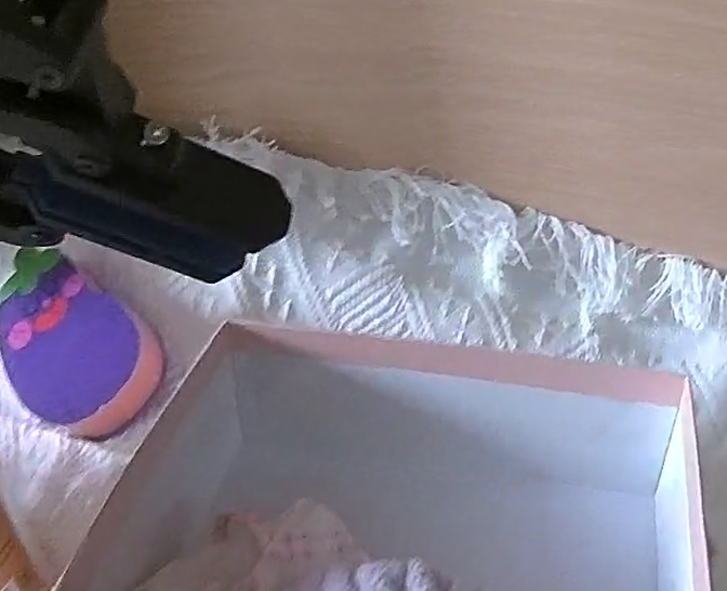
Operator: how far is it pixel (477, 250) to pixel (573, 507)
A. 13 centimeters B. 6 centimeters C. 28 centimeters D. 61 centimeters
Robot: A.
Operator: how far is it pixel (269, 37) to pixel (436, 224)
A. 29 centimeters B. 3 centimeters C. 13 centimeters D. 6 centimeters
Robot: C.
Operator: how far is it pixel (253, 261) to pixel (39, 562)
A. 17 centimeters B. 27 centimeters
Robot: A.
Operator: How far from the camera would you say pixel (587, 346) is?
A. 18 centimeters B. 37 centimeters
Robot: B.
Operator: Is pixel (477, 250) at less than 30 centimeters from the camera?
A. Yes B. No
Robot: B.
